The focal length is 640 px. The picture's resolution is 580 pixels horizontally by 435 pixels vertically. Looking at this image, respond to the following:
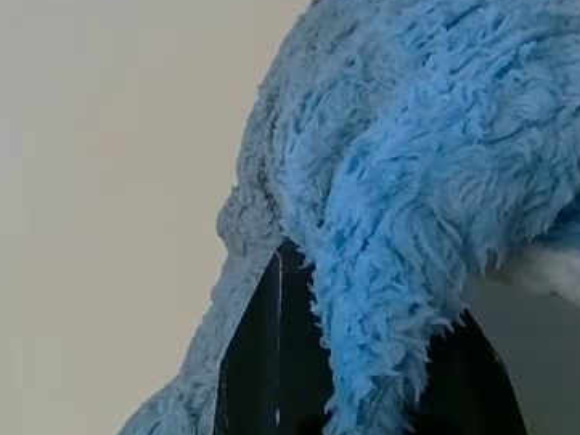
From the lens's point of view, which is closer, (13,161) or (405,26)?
(405,26)

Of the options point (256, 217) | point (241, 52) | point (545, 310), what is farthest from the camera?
point (241, 52)

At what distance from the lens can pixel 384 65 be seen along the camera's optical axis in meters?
0.10

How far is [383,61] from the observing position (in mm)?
97

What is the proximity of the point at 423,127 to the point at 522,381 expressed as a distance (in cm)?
11.6

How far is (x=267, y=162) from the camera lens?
0.369 ft

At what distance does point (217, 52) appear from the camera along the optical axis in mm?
260

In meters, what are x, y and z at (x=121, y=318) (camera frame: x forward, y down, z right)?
(0.224, 0.036, -0.059)

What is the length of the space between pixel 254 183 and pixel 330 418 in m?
0.05

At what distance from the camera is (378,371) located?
3.01 inches

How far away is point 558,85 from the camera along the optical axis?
8.4 cm

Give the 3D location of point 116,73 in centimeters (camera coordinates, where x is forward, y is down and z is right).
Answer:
(27.6, -6.3, -7.6)

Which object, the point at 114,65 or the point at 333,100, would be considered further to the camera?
the point at 114,65

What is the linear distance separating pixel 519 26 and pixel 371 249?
38 millimetres

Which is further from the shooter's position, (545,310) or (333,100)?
(545,310)

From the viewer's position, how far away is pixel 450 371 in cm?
8.3

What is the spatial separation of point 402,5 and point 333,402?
0.202 ft

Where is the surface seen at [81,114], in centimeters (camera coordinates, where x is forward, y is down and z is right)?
(27.3, -4.4, -9.0)

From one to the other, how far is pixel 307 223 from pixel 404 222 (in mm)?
20

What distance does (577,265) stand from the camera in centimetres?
9.7

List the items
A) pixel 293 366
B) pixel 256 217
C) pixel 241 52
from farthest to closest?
1. pixel 241 52
2. pixel 256 217
3. pixel 293 366

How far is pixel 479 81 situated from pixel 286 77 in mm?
38

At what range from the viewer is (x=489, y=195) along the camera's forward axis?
82 mm
